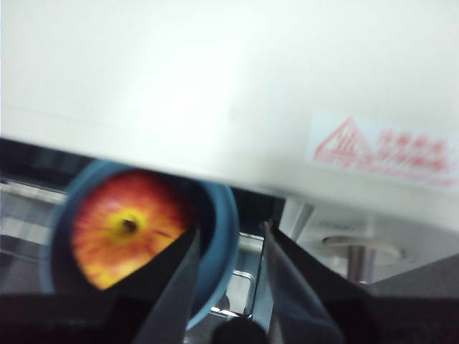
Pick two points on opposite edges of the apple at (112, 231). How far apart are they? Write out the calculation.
Actual size ≈ 6.7 cm
Edges: (76, 260), (171, 185)
Size in the image = √((171 - 76)² + (260 - 185)²) = 121 px
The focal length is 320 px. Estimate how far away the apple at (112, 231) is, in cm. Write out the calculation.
Depth = focal length × actual size / size in the image = 320 × 6.7 / 121 = 17.7 cm
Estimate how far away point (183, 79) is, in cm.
14.3
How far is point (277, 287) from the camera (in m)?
0.09
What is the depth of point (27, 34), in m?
0.16
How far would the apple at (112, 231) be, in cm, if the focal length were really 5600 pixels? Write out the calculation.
Depth = focal length × actual size / size in the image = 5600 × 6.7 / 121 = 310.1 cm
